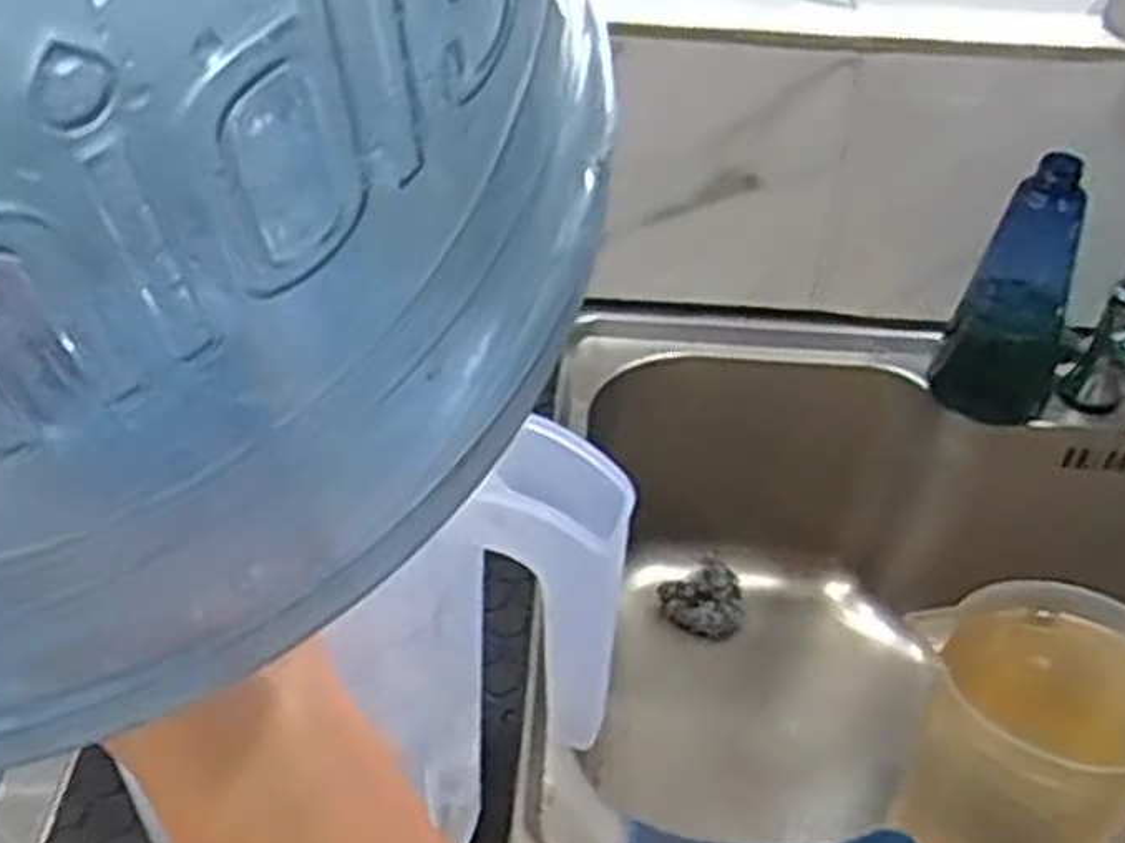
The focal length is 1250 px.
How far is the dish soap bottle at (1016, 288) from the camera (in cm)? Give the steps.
Endpoints: (1080, 158), (966, 417)
Real span ~ 20.0 cm
Apparent span = sqrt((1080 - 966)**2 + (417 - 158)**2) = 283 px
Distance = focal length * real span / apparent span = 1250 * 20.0 / 283 = 88.3 cm
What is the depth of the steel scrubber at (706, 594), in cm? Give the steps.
Endpoints: (657, 599), (743, 599)
Real span ~ 6.9 cm
Apparent span = 743 - 657 = 86 px
Distance = focal length * real span / apparent span = 1250 * 6.9 / 86 = 100.3 cm
